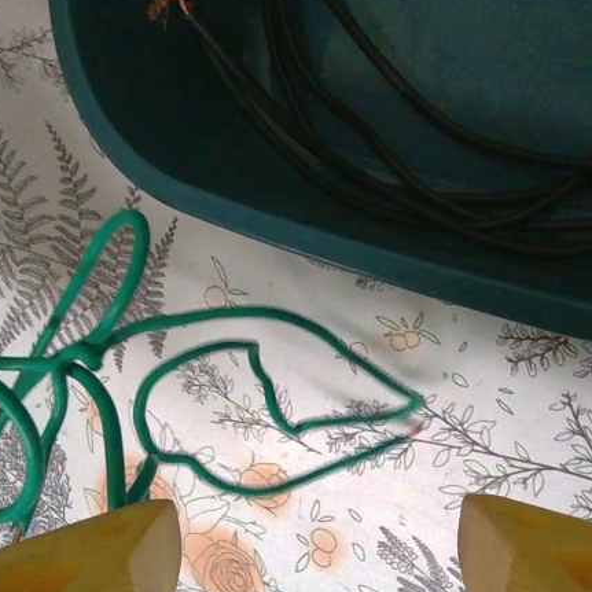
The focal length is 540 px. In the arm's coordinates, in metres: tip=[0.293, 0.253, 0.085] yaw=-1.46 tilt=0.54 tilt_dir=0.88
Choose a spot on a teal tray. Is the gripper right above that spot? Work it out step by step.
Teal tray: at (533, 69)
Where the gripper would land: (408, 424)
Error right in the picture ≈ 0.034 m
Error up in the picture ≈ 0.095 m
Picture right, in the arm's axes = (cos(yaw), sin(yaw)) = (cos(-1.46), sin(-1.46)) = (0.111, -0.994)
Picture up, in the arm's axes = (-sin(yaw), cos(yaw)) = (0.994, 0.111)
Move = error right × picture right + error up × picture up = 0.034 × (0.111, -0.994) + 0.095 × (0.994, 0.111) = (0.098, -0.023) m
Goal = tip + move = (0.293, 0.253) + (0.098, -0.023) = (0.391, 0.230) m
Distance to move = √(0.098² + (-0.023)²) = 0.101 m
Lined up (within 0.02 m)? 0.101 ≥ 0.02, so no
